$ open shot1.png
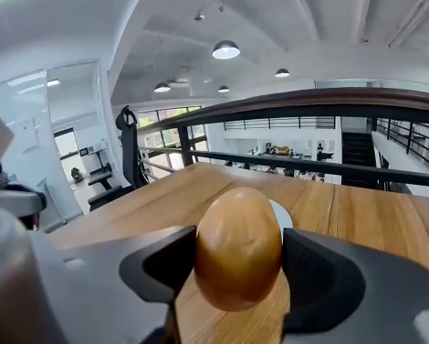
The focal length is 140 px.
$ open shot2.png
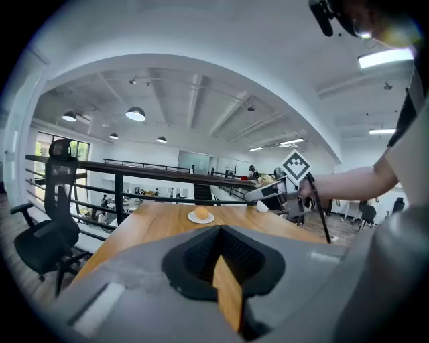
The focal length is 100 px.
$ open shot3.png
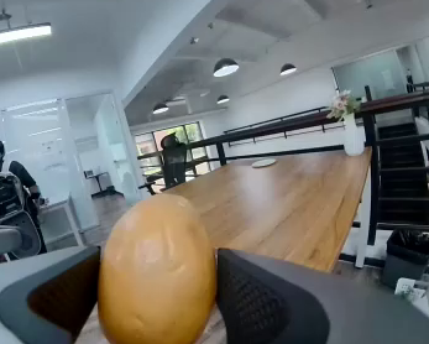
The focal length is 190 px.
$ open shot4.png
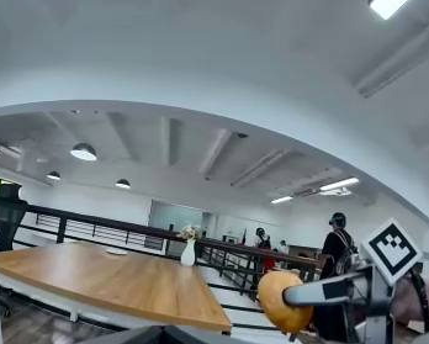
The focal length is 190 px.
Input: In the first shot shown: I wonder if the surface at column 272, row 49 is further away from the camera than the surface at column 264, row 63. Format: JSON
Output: {"value": false}
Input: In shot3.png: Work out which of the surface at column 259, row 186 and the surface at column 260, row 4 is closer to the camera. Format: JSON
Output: {"value": "surface at column 259, row 186"}
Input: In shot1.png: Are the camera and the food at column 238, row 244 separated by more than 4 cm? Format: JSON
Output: {"value": true}
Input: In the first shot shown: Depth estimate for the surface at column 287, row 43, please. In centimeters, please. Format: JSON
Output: {"value_cm": 330.9}
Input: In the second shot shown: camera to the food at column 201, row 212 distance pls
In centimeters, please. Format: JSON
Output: {"value_cm": 52.7}
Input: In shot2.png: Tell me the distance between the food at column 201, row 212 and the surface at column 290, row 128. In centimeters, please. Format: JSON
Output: {"value_cm": 508.3}
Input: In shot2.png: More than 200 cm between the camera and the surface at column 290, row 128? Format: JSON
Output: {"value": true}
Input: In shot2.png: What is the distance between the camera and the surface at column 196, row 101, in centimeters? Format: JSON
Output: {"value_cm": 345.4}
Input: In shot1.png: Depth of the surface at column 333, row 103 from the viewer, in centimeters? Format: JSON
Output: {"value_cm": 24.6}
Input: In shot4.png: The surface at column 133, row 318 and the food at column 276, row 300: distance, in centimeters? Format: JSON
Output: {"value_cm": 44.3}
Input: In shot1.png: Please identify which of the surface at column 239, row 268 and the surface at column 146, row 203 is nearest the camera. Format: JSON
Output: {"value": "surface at column 239, row 268"}
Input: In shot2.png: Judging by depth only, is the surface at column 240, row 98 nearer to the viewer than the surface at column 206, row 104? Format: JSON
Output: {"value": true}
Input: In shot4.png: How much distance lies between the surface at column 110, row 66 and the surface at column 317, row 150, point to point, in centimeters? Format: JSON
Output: {"value_cm": 243.9}
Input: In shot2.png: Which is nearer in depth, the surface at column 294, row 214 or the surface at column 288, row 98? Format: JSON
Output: {"value": "surface at column 294, row 214"}
